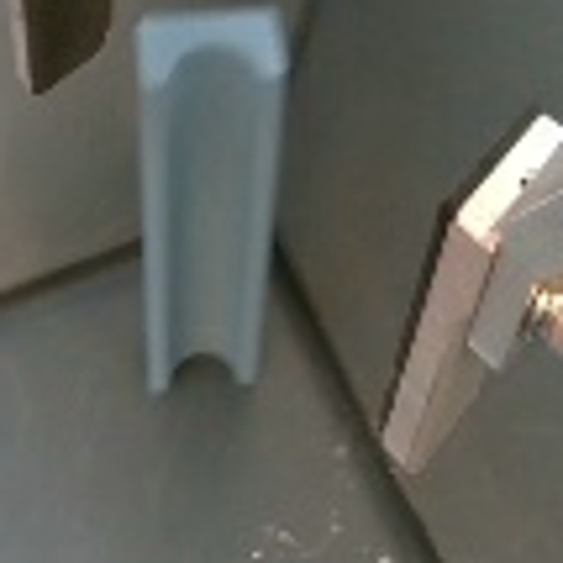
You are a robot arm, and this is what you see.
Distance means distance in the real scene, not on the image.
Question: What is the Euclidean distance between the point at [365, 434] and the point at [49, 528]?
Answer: The direct distance between the point at [365, 434] and the point at [49, 528] works out to 110 mm.

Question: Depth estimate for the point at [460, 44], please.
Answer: The range from the camera to the point at [460, 44] is 297 mm.

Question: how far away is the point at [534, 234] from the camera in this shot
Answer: Measured from the camera, the point at [534, 234] is 102 mm away.

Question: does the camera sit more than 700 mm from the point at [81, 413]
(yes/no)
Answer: no

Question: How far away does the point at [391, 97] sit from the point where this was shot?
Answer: Relative to the camera, the point at [391, 97] sits at a depth of 308 mm.

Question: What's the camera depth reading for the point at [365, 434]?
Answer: The depth at the point at [365, 434] is 290 mm.

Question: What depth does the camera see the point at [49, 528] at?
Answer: From the look of it, the point at [49, 528] is 258 mm from the camera.

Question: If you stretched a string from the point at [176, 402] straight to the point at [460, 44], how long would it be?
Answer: The point at [176, 402] and the point at [460, 44] are 134 mm apart.

